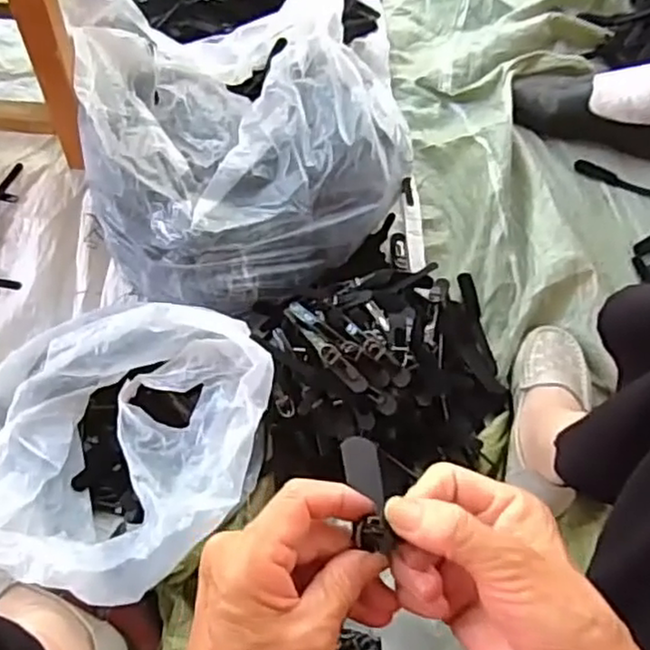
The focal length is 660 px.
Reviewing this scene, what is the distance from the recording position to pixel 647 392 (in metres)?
0.464

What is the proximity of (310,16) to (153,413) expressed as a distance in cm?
45.9

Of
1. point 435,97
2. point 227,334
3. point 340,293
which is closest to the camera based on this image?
point 227,334

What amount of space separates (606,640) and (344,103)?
1.941 ft

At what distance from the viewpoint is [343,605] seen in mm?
289

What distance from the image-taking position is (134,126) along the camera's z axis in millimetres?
722

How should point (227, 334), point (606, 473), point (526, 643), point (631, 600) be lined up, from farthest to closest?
1. point (227, 334)
2. point (606, 473)
3. point (631, 600)
4. point (526, 643)

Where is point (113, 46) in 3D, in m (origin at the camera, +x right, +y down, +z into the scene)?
(-0.257, -0.337, 0.766)

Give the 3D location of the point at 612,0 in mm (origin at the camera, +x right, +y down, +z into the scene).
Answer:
(400, -468, 1031)

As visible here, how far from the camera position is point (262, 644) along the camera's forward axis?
0.878ft

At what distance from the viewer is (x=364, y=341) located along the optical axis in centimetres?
68.7

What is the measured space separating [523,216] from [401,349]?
288 millimetres

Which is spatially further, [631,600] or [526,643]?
[631,600]

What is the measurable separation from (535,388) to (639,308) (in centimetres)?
22.6

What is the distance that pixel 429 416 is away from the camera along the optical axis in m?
0.701

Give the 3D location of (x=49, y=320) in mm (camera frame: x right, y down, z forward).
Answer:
(-326, -5, 738)

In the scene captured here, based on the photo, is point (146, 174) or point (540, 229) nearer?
point (146, 174)

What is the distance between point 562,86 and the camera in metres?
0.910

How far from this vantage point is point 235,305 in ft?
2.413

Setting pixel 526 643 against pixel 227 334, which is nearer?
pixel 526 643

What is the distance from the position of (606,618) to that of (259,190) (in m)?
0.553

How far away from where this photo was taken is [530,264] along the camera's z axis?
83.7 centimetres
